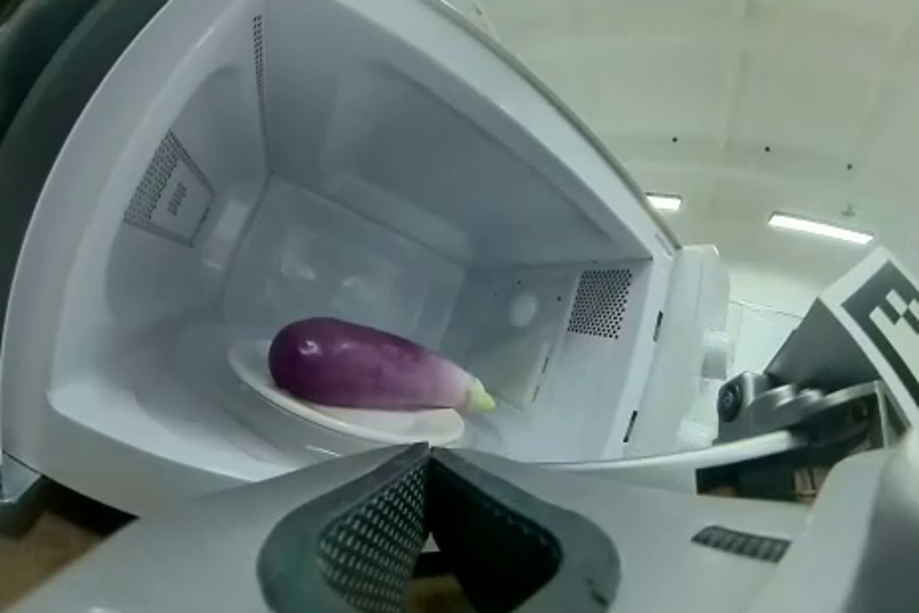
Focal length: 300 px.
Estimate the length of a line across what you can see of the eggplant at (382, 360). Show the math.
Real span ~ 3.9 cm
Opposite edges: (378, 410), (385, 332)
Span in pixels = sqrt((385 - 378)**2 + (410 - 332)**2) = 78 px
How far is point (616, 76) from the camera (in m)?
2.310
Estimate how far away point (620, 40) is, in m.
1.960
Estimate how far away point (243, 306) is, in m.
0.297
